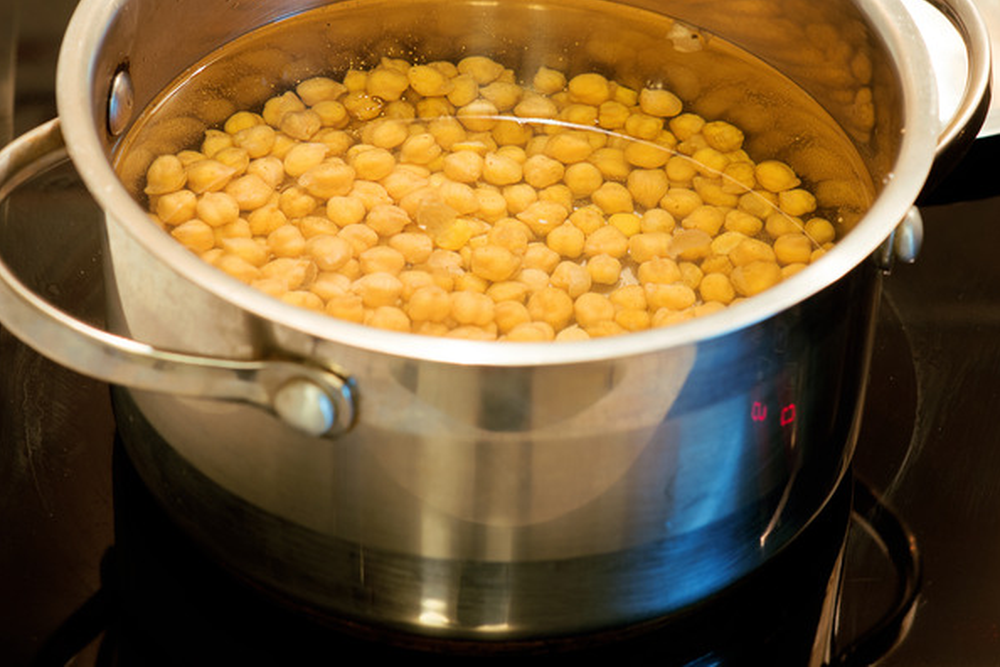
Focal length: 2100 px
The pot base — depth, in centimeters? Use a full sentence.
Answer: Measured from the camera, the pot base is 59 centimeters away.
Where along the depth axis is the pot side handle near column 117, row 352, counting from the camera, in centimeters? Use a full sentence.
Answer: The pot side handle near column 117, row 352 is at a depth of 50 centimeters.
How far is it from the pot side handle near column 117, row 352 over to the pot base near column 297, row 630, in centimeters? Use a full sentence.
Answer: The distance separating the pot side handle near column 117, row 352 and the pot base near column 297, row 630 is roughly 12 centimeters.
